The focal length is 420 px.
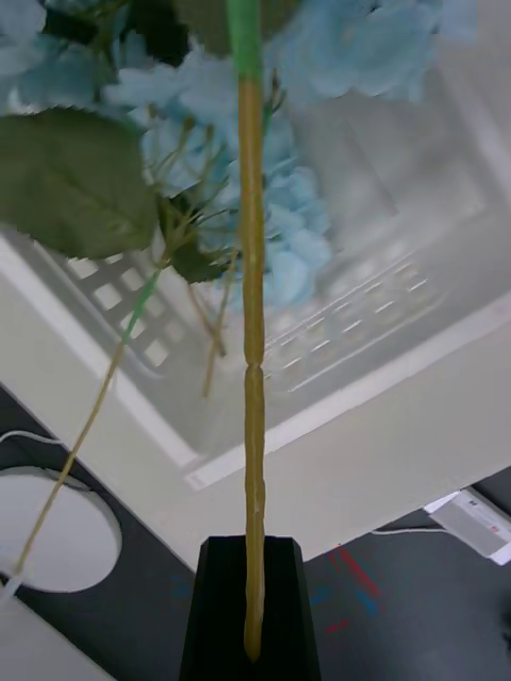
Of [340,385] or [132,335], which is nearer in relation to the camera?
[340,385]

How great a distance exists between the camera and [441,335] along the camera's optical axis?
224 millimetres

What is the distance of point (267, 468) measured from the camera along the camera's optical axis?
0.413 meters

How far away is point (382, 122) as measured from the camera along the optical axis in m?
0.288

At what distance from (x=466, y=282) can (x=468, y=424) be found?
0.602 feet

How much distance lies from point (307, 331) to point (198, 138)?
15.6 cm

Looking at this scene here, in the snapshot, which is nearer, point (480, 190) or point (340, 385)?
point (340, 385)

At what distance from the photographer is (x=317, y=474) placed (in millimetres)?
409

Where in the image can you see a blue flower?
(331, 53)

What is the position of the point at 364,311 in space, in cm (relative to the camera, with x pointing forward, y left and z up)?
(29.5, -7.8, 2.1)

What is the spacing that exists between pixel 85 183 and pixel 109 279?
7.4cm

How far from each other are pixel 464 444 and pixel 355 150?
0.275 metres

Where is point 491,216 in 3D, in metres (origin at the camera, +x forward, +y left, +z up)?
(0.277, -0.159, 0.083)

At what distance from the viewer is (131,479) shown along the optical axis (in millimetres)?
433

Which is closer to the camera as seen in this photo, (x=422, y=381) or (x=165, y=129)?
(x=165, y=129)

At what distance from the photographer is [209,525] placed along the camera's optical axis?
0.449 m

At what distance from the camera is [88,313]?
0.262 metres

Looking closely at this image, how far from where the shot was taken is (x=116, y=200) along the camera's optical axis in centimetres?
25.0
